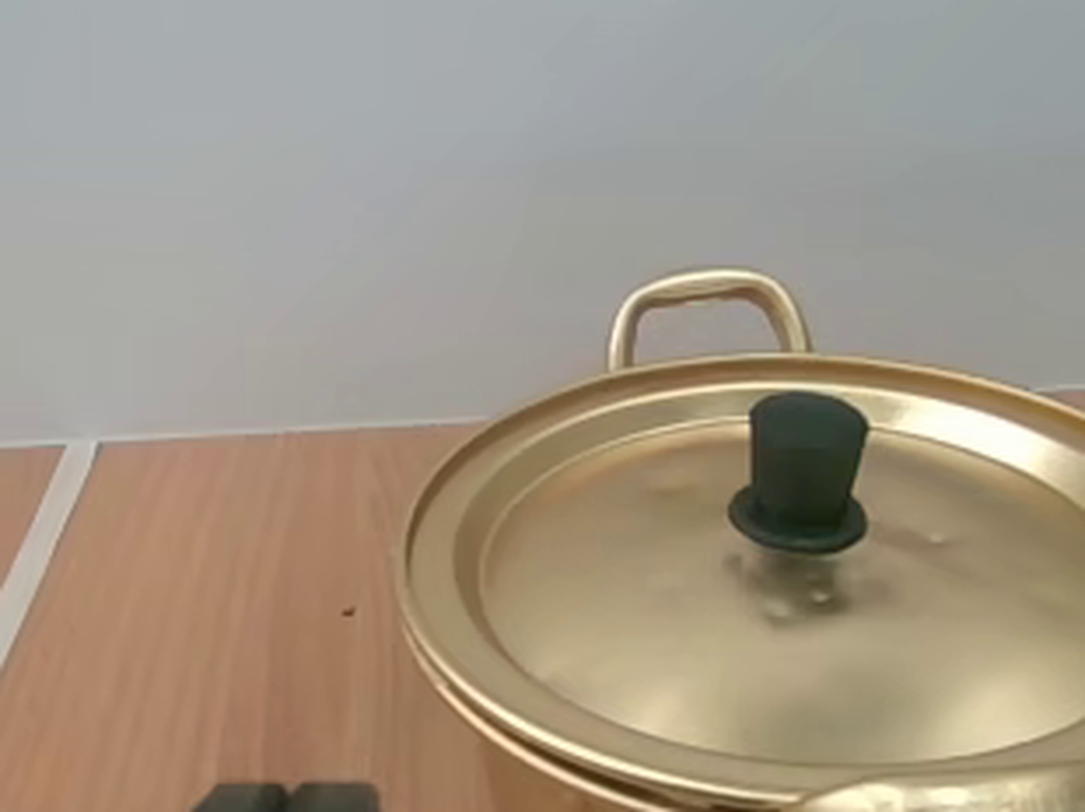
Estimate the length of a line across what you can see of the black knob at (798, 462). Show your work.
Real size ~ 3.2 cm
Opposite edges: (798, 393), (798, 551)
Apparent size = 551 - 393 = 158 px
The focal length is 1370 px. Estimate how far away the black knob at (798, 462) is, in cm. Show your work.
Depth = focal length * real size / apparent size = 1370 * 3.2 / 158 = 27.7 cm
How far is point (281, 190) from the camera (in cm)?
45.6
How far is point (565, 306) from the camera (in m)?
0.476
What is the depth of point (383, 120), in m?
0.443
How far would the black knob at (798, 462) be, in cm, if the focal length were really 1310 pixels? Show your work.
Depth = focal length * real size / apparent size = 1310 * 3.2 / 158 = 26.5 cm
